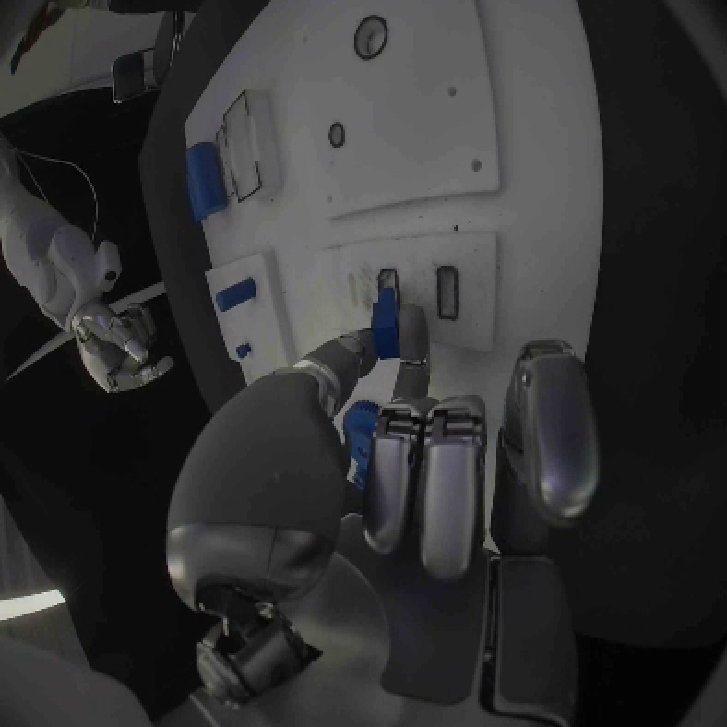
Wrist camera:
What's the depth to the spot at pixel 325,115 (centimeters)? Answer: Roughly 12.5 centimeters.
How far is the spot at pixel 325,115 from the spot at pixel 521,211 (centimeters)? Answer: Roughly 11.9 centimeters.
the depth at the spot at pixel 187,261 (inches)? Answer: Roughly 14.0 inches.
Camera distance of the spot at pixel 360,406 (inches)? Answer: Roughly 7.9 inches.
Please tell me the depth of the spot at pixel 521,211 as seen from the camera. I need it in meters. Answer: Roughly 0.097 meters.
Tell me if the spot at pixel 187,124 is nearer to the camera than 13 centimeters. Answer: No.
